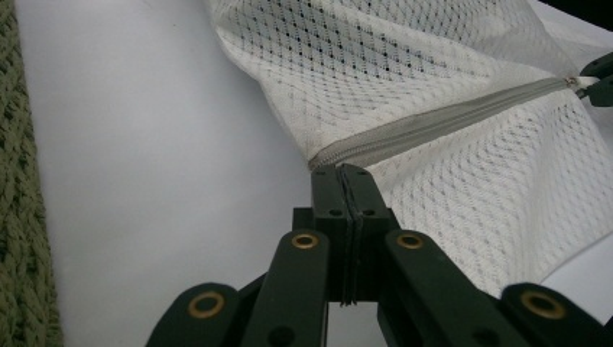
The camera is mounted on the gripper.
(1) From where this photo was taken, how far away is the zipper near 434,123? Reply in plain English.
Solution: Estimated at 0.167 m.
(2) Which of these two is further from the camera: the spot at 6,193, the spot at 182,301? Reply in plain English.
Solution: The spot at 6,193 is the more distant one.
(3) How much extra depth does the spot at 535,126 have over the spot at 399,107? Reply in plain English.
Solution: Around 0.027 m, I think.
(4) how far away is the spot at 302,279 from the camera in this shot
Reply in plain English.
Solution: I'd estimate 0.060 m.
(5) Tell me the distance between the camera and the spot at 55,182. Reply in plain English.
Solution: 0.157 m or so.
